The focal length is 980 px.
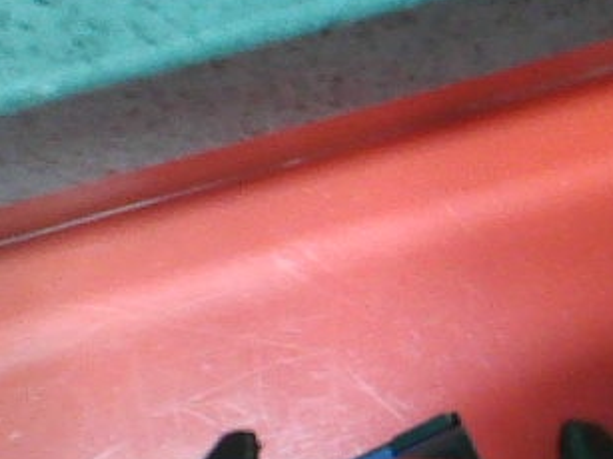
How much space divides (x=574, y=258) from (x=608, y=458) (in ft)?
0.396

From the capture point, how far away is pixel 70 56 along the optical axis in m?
0.142

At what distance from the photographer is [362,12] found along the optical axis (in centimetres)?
13.9

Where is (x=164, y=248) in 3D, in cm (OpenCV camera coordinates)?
(-3.2, 0.4, 23.1)

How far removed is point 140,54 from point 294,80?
27 mm

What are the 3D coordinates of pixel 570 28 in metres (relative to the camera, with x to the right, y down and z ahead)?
(0.045, -0.034, 0.165)

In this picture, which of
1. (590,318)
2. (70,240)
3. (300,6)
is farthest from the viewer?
(70,240)

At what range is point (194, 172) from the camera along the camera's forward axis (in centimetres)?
21.1

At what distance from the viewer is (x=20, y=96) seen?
14.4 cm

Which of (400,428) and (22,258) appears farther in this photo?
(22,258)

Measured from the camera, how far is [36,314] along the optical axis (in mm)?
233

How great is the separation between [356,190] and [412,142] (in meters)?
0.017

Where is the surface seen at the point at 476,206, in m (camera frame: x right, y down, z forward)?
(0.039, -0.005, 0.222)

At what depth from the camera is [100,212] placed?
0.742ft

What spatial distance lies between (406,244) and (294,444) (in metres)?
0.051

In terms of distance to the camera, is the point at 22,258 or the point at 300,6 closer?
the point at 300,6

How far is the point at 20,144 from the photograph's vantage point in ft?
0.518

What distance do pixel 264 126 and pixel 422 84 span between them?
0.029m

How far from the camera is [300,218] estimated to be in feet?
0.747

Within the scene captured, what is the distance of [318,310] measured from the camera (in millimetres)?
222

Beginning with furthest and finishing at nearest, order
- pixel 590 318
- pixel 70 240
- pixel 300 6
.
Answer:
pixel 70 240, pixel 590 318, pixel 300 6

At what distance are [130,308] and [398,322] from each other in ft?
0.201

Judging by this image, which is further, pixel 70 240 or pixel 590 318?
pixel 70 240
